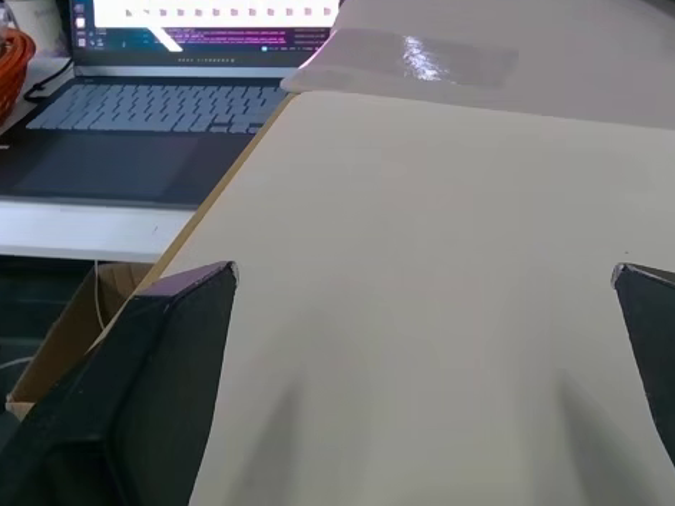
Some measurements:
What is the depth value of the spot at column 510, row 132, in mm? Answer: It's about 258 mm away.
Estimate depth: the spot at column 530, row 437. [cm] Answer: Looks like 14.0 cm.
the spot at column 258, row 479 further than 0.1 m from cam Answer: Yes
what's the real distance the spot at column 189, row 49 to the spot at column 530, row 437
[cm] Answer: Around 65.2 cm, point to point.
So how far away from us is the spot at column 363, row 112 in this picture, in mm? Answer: Estimated at 282 mm.
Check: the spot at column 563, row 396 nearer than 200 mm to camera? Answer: Yes
